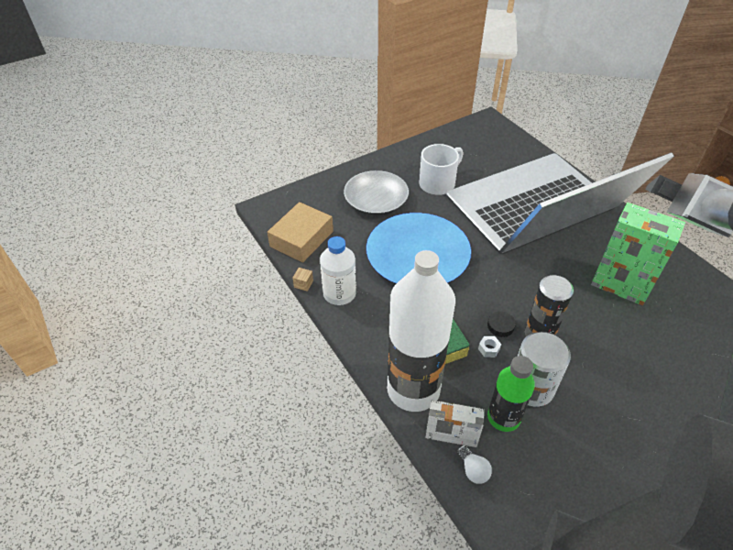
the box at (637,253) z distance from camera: 1009 millimeters
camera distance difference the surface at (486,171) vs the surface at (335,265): 332 millimeters
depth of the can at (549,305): 935 millimeters
